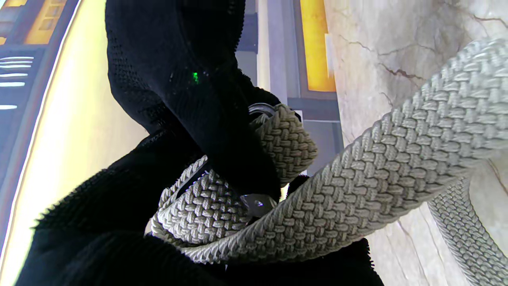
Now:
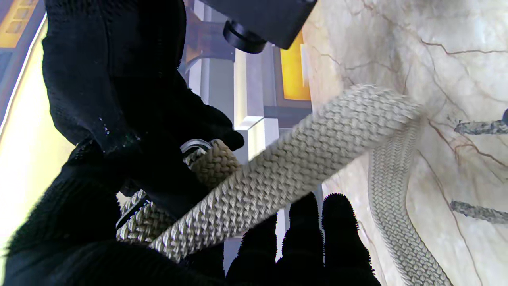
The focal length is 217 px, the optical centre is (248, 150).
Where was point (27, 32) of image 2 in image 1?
[58, 28]
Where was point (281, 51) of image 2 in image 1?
[305, 42]
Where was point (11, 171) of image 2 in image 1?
[46, 161]
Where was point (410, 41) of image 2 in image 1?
[459, 18]
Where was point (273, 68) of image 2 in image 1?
[297, 59]
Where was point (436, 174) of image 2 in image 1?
[491, 160]
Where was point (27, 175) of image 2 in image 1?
[62, 164]
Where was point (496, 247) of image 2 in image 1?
out of view
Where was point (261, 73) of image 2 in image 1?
[284, 64]
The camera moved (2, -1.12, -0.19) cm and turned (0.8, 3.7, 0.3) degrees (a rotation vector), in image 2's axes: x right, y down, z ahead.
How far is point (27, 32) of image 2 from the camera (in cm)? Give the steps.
In image 1: (58, 28)
Lens distortion: too large to triangulate
Depth ≈ 49.5 cm
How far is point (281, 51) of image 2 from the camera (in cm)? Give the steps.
In image 1: (305, 42)
Lens distortion: small
Corrected for the turn = (305, 42) rotated by (-0.8, -3.7, -0.3) degrees = (289, 47)
Disparity in x = 289 - 281 = 8 px, too small to triangulate
Depth ≈ 54.0 cm
